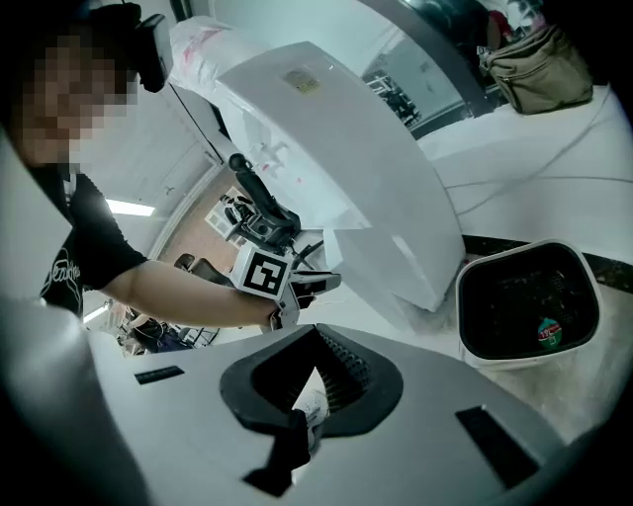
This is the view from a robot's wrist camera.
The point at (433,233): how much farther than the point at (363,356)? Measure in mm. about 284 mm
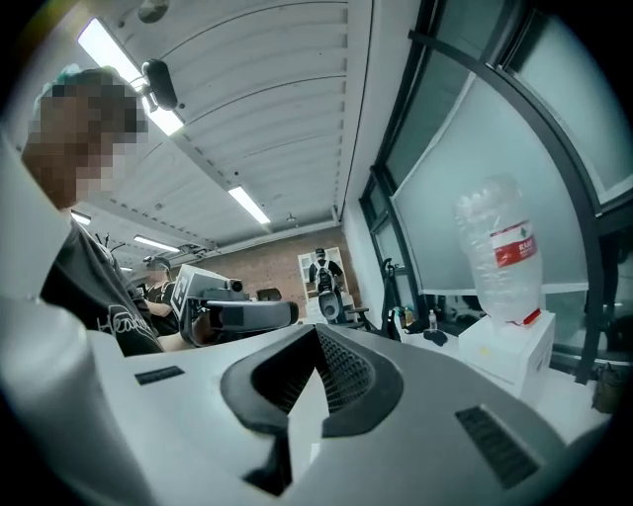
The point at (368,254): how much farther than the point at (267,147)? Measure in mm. about 1097 mm
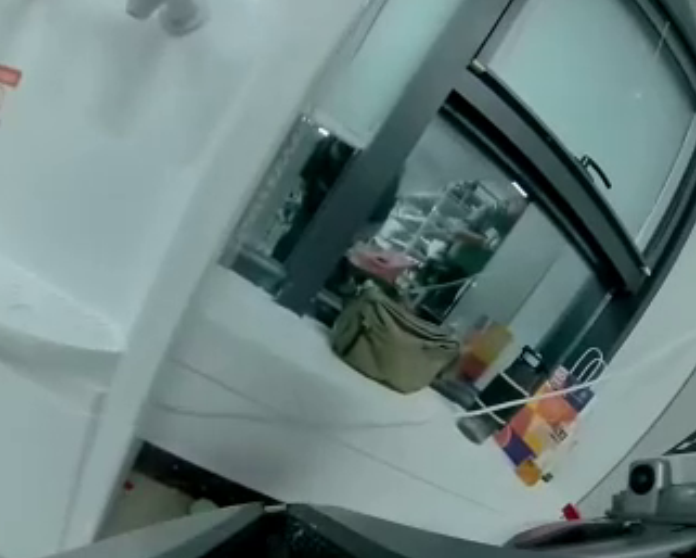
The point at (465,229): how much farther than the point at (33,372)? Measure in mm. about 819 mm
